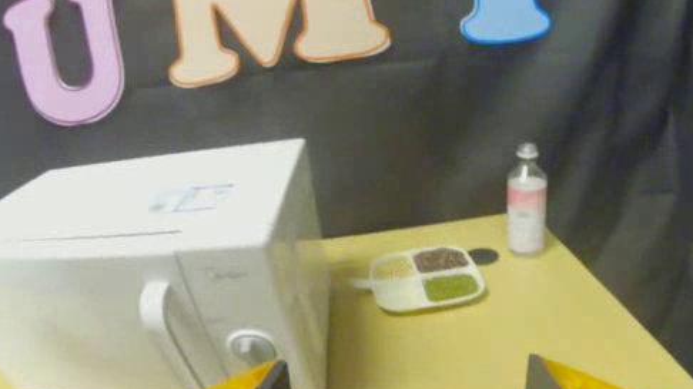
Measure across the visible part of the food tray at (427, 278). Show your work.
Actual size ≈ 16.7 cm
Edges: (366, 288), (478, 270)
Apparent size = √((478 − 366)² + (288 − 270)²) = 113 px
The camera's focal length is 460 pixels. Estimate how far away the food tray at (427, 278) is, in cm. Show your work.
Depth = focal length × actual size ÷ apparent size = 460 × 16.7 ÷ 113 = 68.0 cm
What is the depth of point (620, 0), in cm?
67.2
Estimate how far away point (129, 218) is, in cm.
38.4
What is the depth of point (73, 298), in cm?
33.5
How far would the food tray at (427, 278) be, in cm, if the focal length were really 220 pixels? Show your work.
Depth = focal length × actual size ÷ apparent size = 220 × 16.7 ÷ 113 = 32.5 cm
